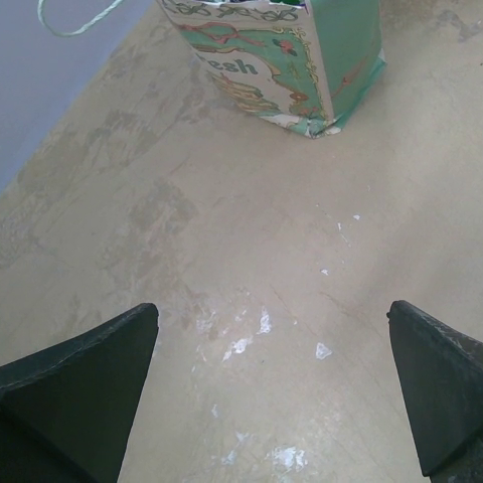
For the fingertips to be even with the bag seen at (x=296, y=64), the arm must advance 27.2 cm.
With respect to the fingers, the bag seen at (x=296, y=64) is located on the right.
